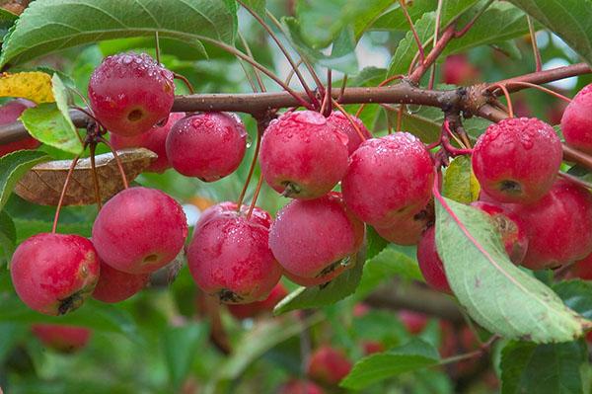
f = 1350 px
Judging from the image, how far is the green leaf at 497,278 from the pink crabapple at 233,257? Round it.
roughly 0.09 metres
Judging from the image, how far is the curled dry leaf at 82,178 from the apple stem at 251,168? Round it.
roughly 0.06 metres
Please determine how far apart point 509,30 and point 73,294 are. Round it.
roughly 0.20 metres
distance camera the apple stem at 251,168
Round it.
roughly 0.47 metres
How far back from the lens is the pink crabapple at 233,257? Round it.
roughly 0.43 metres
